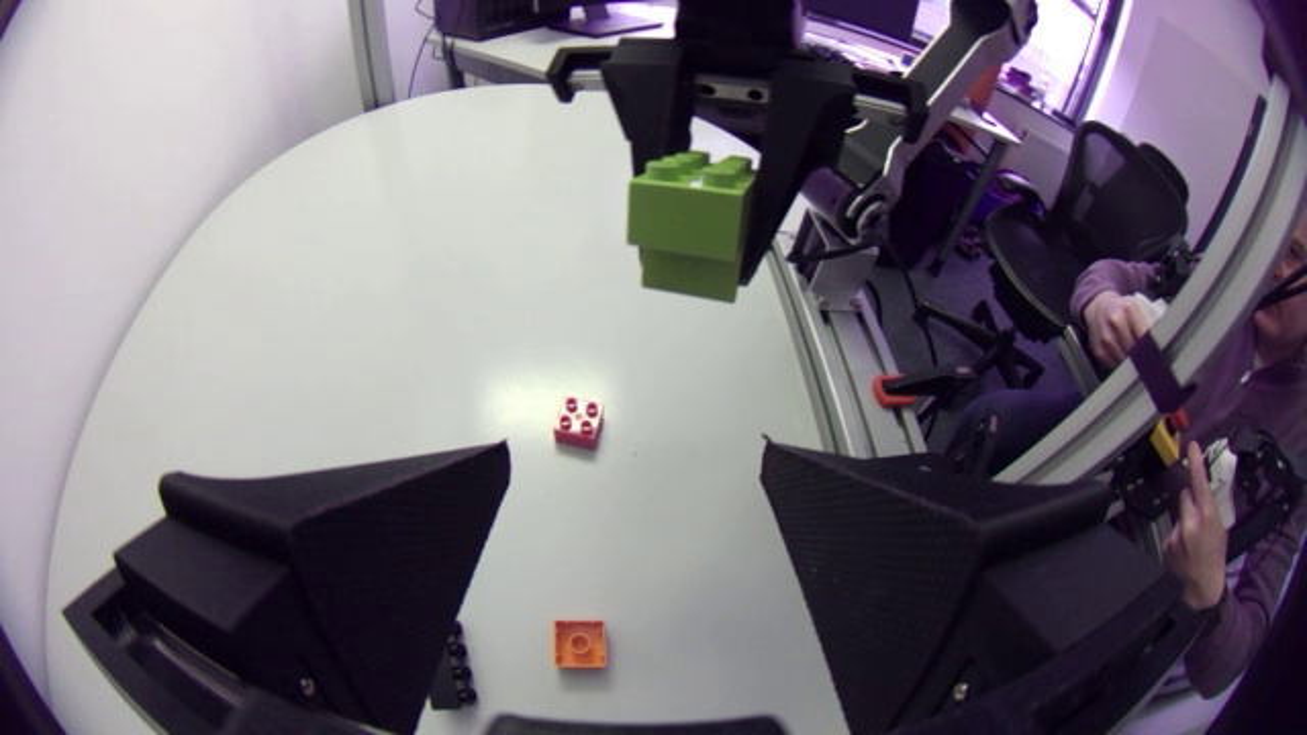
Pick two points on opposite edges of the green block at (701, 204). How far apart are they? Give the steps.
Real span ≈ 3.1 cm
Edge pixels: (630, 194), (745, 211)
Apparent span = √((745 - 630)² + (211 - 194)²) = 116 px
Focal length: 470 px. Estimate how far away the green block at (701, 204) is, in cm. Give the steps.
Distance from the camera = focal length · real span / apparent span = 470 · 3.1 / 116 = 12.6 cm
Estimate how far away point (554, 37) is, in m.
1.101
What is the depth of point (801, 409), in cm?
38.0
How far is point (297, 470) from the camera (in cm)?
29.7
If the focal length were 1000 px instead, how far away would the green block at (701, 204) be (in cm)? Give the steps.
Distance from the camera = focal length · real span / apparent span = 1000 · 3.1 / 116 = 26.7 cm
